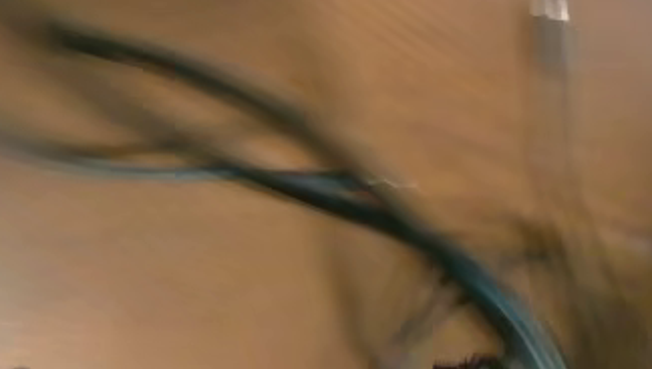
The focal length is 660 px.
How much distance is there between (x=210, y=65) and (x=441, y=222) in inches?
6.16

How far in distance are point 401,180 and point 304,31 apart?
0.09 meters

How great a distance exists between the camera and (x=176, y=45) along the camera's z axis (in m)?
0.26

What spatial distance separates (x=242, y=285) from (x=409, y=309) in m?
0.10

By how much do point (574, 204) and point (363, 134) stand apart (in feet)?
0.58

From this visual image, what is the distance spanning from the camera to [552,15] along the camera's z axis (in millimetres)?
398

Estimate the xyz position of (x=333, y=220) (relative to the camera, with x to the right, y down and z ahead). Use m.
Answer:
(0.002, 0.017, 0.312)

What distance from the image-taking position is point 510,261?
0.39 metres

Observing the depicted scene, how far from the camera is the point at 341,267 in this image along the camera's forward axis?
0.32 meters

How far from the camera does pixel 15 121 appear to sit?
0.22 m

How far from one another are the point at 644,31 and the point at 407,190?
233 mm

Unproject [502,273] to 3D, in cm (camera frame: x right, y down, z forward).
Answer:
(9.9, 5.0, 38.9)

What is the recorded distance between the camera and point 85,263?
24.2 centimetres

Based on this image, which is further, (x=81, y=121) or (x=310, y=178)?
(x=310, y=178)

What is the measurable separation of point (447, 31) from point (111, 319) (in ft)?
0.72

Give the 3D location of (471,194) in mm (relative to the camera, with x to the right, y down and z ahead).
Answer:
(78, 5, 369)

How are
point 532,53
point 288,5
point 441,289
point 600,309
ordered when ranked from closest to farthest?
1. point 288,5
2. point 441,289
3. point 532,53
4. point 600,309

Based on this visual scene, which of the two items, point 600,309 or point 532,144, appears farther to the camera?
point 600,309

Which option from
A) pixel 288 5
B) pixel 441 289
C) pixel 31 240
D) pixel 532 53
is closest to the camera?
pixel 31 240

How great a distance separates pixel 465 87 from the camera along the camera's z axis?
1.181 ft

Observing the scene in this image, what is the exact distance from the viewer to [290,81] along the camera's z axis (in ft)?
0.96

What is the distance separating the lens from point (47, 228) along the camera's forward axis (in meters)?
0.23

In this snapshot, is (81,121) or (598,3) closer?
(81,121)
